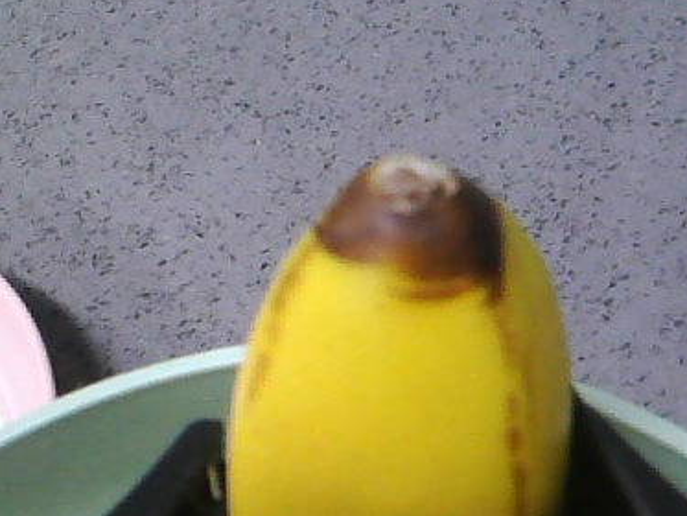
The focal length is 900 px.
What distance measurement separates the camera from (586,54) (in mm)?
322

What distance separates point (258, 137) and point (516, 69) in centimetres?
9.6

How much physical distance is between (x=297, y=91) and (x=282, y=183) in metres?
0.044

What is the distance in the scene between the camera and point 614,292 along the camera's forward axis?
0.862 feet

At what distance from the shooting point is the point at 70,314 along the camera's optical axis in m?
0.285

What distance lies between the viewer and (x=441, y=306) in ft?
0.256

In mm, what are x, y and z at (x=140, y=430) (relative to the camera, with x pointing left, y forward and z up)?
(34, 157, -29)

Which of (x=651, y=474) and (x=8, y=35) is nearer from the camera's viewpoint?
(x=651, y=474)

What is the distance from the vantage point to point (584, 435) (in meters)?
0.101

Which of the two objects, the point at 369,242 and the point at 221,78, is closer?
the point at 369,242

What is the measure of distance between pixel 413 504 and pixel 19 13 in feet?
1.164

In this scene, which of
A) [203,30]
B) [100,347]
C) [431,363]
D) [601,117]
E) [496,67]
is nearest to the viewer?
[431,363]

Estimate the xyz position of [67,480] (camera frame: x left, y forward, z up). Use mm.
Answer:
(47, 157, -38)

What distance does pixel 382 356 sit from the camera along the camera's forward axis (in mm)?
78

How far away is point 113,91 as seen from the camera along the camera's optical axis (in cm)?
34.6

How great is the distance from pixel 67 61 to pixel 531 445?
0.317 meters

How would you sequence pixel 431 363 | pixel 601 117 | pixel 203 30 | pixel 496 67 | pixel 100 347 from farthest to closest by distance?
pixel 203 30 → pixel 496 67 → pixel 601 117 → pixel 100 347 → pixel 431 363

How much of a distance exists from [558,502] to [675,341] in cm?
17.7

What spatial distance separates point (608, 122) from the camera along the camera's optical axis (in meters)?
0.302

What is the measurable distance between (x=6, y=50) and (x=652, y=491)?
341 mm

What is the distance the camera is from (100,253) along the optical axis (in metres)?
0.299

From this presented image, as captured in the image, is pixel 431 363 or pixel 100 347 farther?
pixel 100 347

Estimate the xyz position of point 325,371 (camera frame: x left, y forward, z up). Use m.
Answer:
(0.002, 0.080, -0.010)
